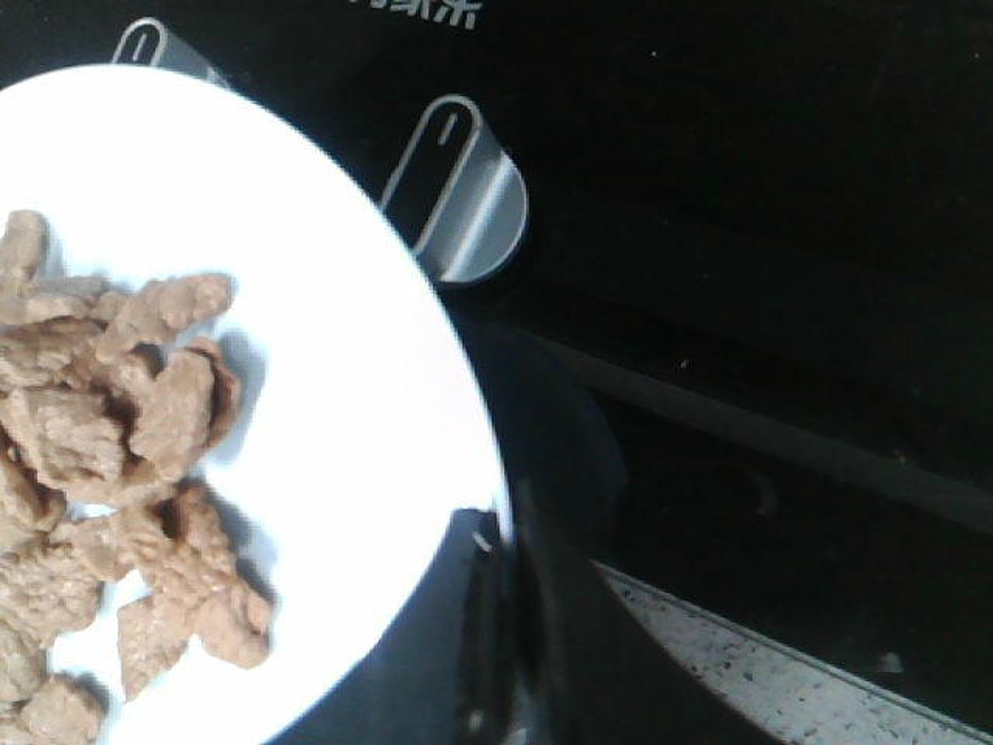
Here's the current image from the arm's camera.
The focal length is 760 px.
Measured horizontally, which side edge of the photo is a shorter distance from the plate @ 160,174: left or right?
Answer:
left
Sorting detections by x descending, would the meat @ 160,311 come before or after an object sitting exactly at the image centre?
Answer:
after
